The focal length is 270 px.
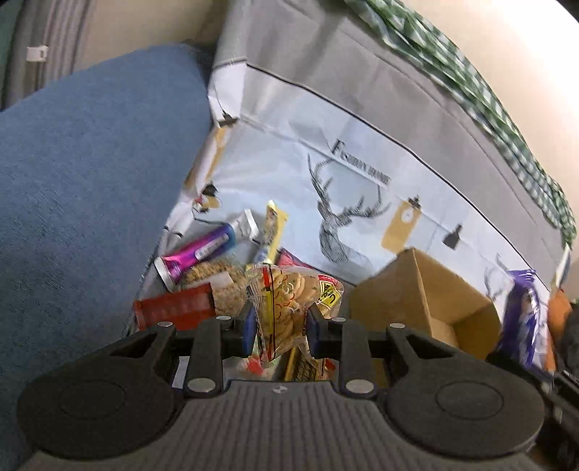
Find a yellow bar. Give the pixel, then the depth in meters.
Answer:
[271,232], 0.361 meters

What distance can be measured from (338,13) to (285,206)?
0.359 m

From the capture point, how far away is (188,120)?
25.5 centimetres

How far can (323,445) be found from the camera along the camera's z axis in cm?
4.2

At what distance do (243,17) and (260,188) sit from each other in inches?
11.05

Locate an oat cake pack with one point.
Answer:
[221, 286]

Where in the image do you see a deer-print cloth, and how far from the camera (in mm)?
(344, 203), 500 mm

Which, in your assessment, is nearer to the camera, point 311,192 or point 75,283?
point 75,283

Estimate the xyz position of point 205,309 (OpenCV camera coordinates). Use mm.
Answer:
(-72, 63, 239)

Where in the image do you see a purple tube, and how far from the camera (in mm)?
[197, 254], 294 mm

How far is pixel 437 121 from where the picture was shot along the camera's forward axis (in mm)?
435

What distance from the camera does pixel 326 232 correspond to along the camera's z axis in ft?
1.584

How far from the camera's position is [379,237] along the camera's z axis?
0.529 meters

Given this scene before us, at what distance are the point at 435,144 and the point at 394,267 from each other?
304 millimetres

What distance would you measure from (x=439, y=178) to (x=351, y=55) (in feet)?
1.017

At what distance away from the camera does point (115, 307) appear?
0.435 feet

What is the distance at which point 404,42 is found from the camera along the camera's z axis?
34.6 cm

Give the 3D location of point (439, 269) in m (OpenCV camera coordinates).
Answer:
(0.228, 0.040, 0.343)

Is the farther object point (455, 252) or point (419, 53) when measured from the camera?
point (455, 252)

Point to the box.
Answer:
(427, 290)

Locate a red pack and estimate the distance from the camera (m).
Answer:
[174, 308], 0.235 m

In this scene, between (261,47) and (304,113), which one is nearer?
(261,47)

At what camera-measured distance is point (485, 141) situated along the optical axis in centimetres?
46.0
